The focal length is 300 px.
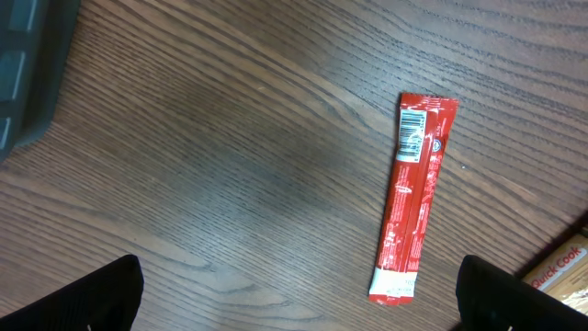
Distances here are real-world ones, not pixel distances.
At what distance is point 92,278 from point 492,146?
0.224 m

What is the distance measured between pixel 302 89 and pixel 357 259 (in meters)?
0.132

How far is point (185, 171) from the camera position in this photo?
0.212 meters

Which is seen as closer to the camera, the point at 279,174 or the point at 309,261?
the point at 279,174

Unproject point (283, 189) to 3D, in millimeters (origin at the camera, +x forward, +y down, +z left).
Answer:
(213, 17, 9)

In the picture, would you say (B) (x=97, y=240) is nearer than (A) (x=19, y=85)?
No

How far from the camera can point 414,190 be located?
20.1cm

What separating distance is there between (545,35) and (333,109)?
0.133 meters

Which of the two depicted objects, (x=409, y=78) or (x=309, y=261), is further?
(x=309, y=261)

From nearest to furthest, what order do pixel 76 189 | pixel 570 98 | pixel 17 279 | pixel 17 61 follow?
pixel 17 61, pixel 570 98, pixel 76 189, pixel 17 279

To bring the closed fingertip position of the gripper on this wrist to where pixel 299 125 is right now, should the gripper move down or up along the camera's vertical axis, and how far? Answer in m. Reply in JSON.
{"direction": "up", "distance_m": 0.061}

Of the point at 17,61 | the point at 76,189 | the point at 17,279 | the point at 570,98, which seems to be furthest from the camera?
the point at 17,279

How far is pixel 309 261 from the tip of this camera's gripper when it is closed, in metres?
0.141

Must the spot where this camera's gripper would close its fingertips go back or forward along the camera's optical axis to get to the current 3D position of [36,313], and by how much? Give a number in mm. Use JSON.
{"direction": "back", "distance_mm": 33}

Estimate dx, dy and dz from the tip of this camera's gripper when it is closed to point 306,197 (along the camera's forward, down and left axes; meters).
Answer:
(0.119, -0.012, -0.009)

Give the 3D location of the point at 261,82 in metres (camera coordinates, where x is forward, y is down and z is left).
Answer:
(0.191, -0.054, 0.022)

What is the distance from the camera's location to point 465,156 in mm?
200

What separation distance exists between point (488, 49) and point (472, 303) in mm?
164

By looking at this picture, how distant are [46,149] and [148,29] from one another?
0.117 metres

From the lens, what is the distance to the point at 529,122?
191mm

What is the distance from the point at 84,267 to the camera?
0.242m

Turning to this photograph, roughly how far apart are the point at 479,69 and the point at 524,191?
0.092 metres

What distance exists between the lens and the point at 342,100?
0.632 feet

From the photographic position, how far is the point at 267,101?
0.640 ft

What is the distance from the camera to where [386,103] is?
0.629ft

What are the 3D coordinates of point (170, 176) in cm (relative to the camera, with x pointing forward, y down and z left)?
(21.4, 0.7, 9.0)

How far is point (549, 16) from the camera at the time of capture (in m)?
0.173
